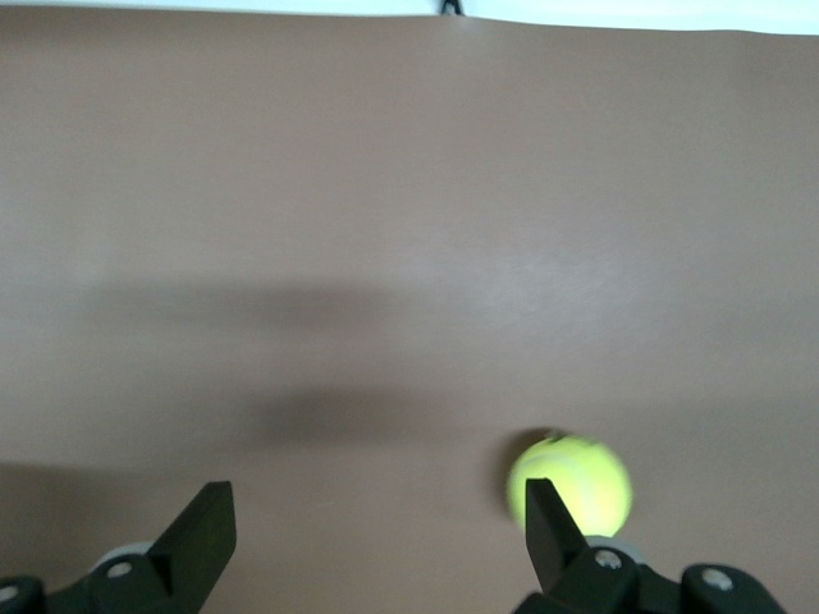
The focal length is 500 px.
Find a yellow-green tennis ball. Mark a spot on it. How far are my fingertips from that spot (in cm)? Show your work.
Where the fingertips would meet: at (380, 489), depth ~ 16.4 cm
Yellow-green tennis ball: at (590, 479), depth ~ 28.1 cm
Ahead = object depth - fingertip depth = 28.1 - 16.4 = 11.7 cm
Right of the fingertips ~ 11.2 cm
Down from the fingertips ~ 3.7 cm
Total distance = sqrt(ahead**2 + right**2 + down**2) = sqrt(11.7**2 + 11.2**2 + 3.7**2) = 16.6 cm
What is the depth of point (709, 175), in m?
0.33
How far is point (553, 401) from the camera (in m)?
0.33
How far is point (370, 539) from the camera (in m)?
0.33
